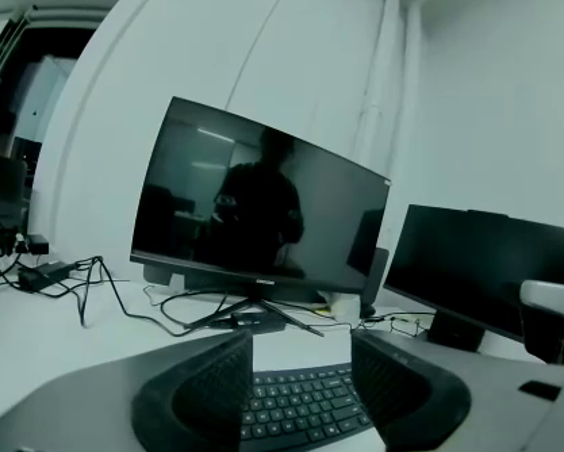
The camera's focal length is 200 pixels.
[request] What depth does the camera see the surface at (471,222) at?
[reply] That's 46.3 centimeters.
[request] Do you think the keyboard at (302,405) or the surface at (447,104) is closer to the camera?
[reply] Pretty sure it's the keyboard at (302,405).
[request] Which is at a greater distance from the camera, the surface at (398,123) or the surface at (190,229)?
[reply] Probably the surface at (398,123).
